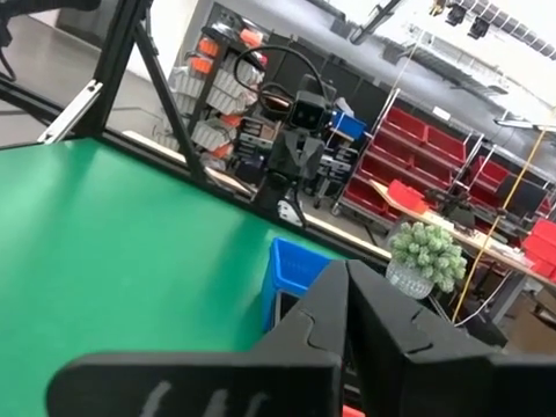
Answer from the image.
Give the depth of pixel x=234, y=105 relative to the camera.
(A) 9.1 ft (B) 4.7 ft
(A)
Of pixel x=107, y=204 and pixel x=364, y=44, which sits deeper in the scene?
(A) pixel x=107, y=204 (B) pixel x=364, y=44
(B)
So which is further, pixel x=452, y=158 or pixel x=203, y=289?
(A) pixel x=452, y=158 (B) pixel x=203, y=289
(A)
Could you estimate how far pixel x=522, y=301 is from the camera?
(A) 24.2 ft (B) 11.2 ft (C) 5.1 ft (D) 52.6 ft
(B)
Looking at this photo, what's the depth of pixel x=284, y=302?
(A) 0.6 ft (B) 2.5 ft (C) 1.2 ft (D) 5.0 ft
(C)
